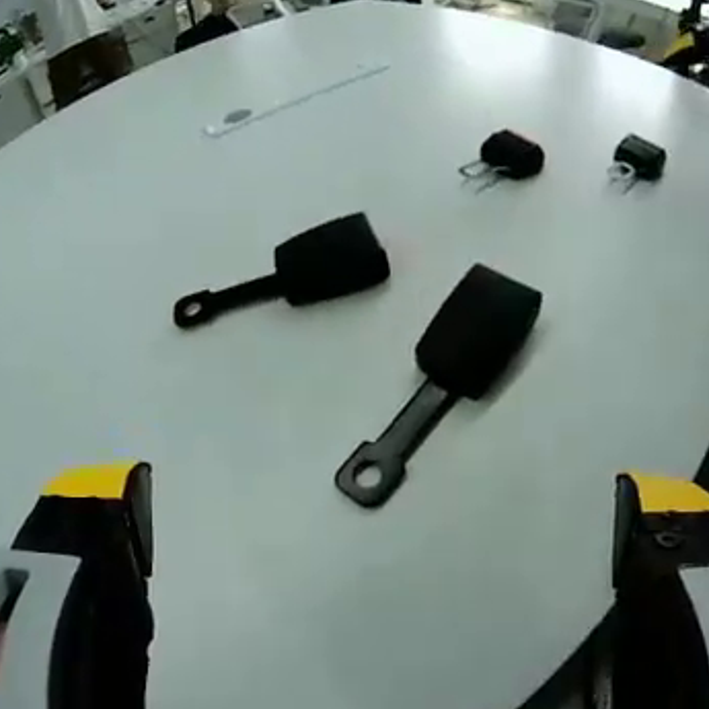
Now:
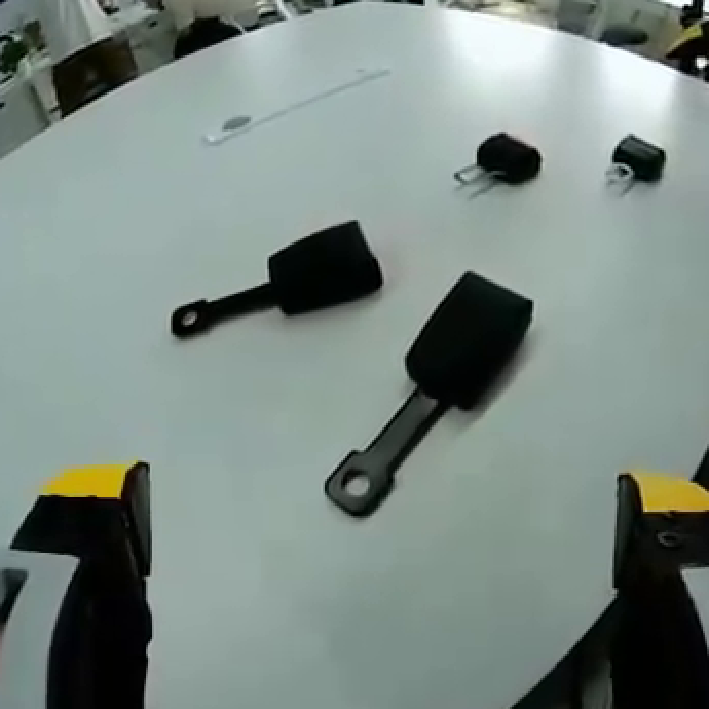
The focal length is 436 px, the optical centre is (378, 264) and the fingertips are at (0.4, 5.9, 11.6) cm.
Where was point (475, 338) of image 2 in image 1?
[484, 329]
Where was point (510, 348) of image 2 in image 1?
[519, 339]
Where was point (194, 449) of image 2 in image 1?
[196, 444]
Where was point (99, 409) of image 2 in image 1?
[99, 402]
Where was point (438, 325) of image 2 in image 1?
[447, 316]
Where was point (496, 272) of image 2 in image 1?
[503, 264]
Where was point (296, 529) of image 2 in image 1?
[303, 522]
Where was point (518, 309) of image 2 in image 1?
[527, 301]
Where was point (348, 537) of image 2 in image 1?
[357, 530]
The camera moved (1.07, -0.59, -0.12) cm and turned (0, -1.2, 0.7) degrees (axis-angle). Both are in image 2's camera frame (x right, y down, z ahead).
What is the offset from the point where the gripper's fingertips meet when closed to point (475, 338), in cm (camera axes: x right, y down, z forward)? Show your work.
In image 1: (484, 329)
Lens distortion: small
Corrected for the turn = (484, 329) rotated by (0, 1.2, -0.7) degrees = (495, 328)
Shift in x = 495 − 475 = 20 px
Pixels from centre = 495 − 378 = 117 px
Depth = (focal length × move right − pixels from centre × move ahead) / shift = (436 × 1.07 − 117 × (-0.12)) / 20 = (466.52 − (-14.04)) / 20 = 480.56 / 20 = 24.0 cm
Right of the camera ≈ 5.5 cm
Down from the camera ≈ 4.2 cm
From the fingertips = (right, down, depth) − fingertips = (5.5, 4.2, 24.0) − (0.4, 5.9, 11.6) = (5.1, -1.7, 12.4) cm
Is that point where the fingertips would close? no
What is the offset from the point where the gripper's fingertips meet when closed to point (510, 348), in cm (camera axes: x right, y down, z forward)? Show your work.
In image 1: (519, 339)
Lens distortion: small
Corrected for the turn = (519, 339) rotated by (0, 1.2, -0.7) degrees = (530, 338)
Shift in x = 530 − 510 = 20 px
Pixels from centre = 530 − 378 = 152 px
Depth = (focal length × move right − pixels from centre × move ahead) / shift = (436 × 1.07 − 152 × (-0.12)) / 20 = (466.52 − (-18.24)) / 20 = 484.76 / 20 = 24.2 cm
Right of the camera ≈ 7.7 cm
Down from the camera ≈ 4.9 cm
From the fingertips = (right, down, depth) − fingertips = (7.7, 4.9, 24.2) − (0.4, 5.9, 11.6) = (7.3, -1.0, 12.6) cm
Is that point where the fingertips would close? no
